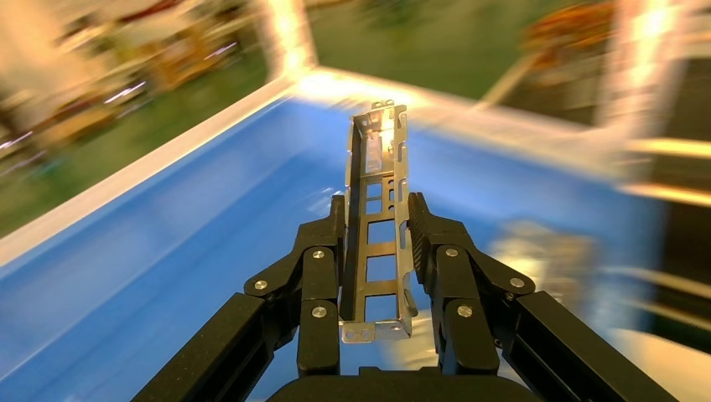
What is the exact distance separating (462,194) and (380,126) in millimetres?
178

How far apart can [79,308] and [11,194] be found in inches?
92.27

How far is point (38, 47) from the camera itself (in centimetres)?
221.5

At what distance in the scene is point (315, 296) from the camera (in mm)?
100

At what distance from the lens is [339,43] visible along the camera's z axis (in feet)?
13.164

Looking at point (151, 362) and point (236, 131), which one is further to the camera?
point (236, 131)

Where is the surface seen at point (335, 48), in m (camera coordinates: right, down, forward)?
(-0.229, -1.752, 4.050)

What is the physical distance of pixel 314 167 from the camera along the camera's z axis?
432mm

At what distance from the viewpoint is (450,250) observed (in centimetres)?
11.9

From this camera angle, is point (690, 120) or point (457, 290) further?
point (690, 120)

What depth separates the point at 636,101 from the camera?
34.4 cm

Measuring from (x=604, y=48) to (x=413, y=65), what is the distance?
7.704 feet

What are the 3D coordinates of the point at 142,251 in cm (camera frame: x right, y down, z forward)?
(-20.3, 4.4, 34.5)

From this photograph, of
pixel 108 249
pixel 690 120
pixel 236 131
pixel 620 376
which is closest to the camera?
pixel 620 376

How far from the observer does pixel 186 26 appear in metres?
2.847

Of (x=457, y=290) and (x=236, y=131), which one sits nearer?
(x=457, y=290)

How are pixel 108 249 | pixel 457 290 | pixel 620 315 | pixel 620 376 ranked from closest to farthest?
1. pixel 620 376
2. pixel 457 290
3. pixel 620 315
4. pixel 108 249

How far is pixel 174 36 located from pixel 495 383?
3.368 m

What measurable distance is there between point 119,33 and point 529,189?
309.2 centimetres

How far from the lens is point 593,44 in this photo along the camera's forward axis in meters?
1.129

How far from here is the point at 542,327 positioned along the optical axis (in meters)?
0.091

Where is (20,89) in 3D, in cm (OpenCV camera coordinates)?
(-203.5, -70.5, 219.4)

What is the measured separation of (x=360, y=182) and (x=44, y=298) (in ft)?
0.939
